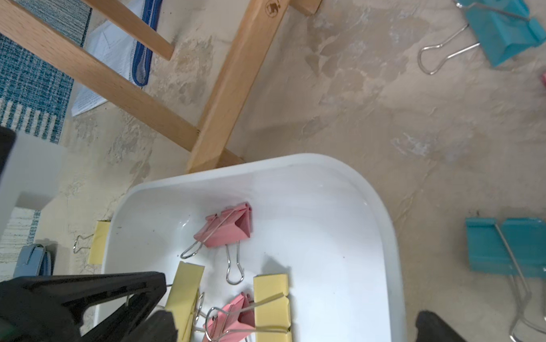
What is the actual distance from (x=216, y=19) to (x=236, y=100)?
0.17 meters

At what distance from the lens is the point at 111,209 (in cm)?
39.6

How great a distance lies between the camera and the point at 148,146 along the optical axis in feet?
1.22

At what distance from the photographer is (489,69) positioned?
15.6 centimetres

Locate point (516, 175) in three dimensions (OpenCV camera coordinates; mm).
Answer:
(135, 2, 139)

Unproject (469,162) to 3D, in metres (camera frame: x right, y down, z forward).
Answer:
(0.119, -0.005, 0.153)

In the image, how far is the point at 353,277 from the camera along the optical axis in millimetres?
180

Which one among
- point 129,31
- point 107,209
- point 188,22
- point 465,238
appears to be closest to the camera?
point 465,238

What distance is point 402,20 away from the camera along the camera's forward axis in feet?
0.64

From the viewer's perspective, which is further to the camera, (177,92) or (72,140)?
(72,140)

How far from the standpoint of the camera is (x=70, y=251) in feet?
1.47

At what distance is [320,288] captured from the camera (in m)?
0.19

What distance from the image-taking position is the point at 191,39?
14.09 inches

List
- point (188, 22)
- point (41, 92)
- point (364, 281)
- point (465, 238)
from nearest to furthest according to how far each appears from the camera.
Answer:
1. point (465, 238)
2. point (364, 281)
3. point (188, 22)
4. point (41, 92)

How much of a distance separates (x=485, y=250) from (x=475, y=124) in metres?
0.07

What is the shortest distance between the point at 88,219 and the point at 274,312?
0.37 metres

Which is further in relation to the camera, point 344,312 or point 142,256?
point 142,256

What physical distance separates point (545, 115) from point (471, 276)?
0.300 feet

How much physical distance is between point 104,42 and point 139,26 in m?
0.27

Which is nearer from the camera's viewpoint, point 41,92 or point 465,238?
point 465,238

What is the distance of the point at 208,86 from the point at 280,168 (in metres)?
0.20

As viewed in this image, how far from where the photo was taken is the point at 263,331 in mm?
191

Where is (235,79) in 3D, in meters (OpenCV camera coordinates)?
(-0.027, -0.064, 0.207)
